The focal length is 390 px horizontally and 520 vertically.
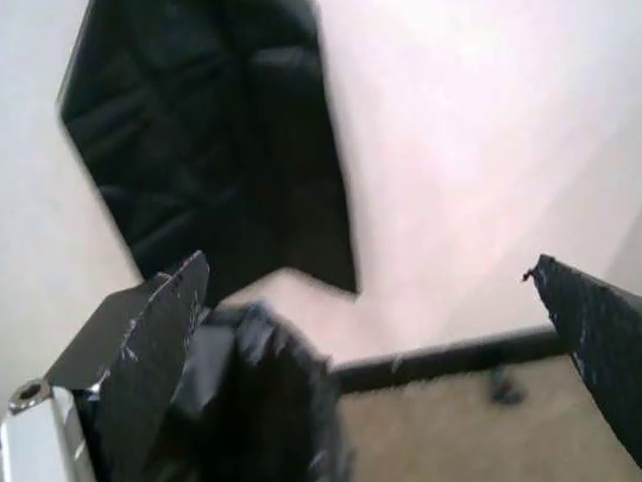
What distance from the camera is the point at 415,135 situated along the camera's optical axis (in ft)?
1.509

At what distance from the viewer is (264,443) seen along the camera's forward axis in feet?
1.322

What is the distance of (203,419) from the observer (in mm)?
413

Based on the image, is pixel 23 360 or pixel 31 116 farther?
pixel 23 360

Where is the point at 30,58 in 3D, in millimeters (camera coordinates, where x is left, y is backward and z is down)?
(325, -438, -153)

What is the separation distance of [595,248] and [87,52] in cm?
63.8

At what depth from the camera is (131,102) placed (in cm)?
40.5

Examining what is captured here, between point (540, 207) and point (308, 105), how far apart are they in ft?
1.064

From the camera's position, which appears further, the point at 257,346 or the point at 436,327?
the point at 436,327

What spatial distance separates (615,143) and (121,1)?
558 mm

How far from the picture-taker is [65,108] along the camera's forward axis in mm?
394

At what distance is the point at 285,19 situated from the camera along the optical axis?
0.361m

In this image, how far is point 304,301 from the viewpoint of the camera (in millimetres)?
575

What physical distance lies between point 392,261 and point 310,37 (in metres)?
0.263

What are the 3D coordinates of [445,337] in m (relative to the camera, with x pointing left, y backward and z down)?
(-0.194, -0.595, 0.113)

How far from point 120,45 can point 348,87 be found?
23.6 centimetres

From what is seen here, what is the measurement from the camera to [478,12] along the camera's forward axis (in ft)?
1.323

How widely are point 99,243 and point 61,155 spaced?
10.0 centimetres

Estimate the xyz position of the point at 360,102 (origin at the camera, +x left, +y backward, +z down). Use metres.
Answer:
(-0.046, -0.447, -0.119)

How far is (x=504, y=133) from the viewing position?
0.456 m
